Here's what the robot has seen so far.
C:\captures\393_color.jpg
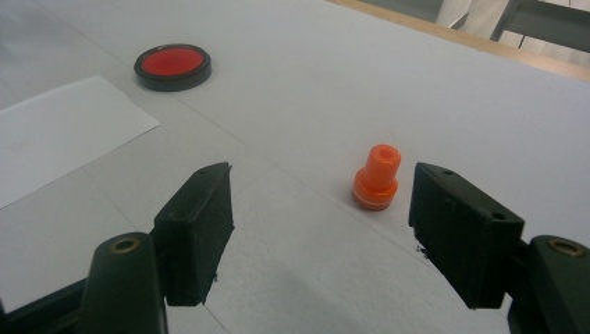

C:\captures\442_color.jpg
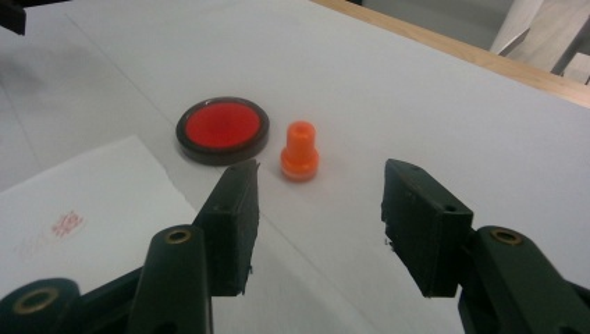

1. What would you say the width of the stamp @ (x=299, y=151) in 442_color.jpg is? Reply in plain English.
About 2.4 centimeters across.
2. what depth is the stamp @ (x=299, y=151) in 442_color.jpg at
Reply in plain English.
Depth: 19.2 centimeters.
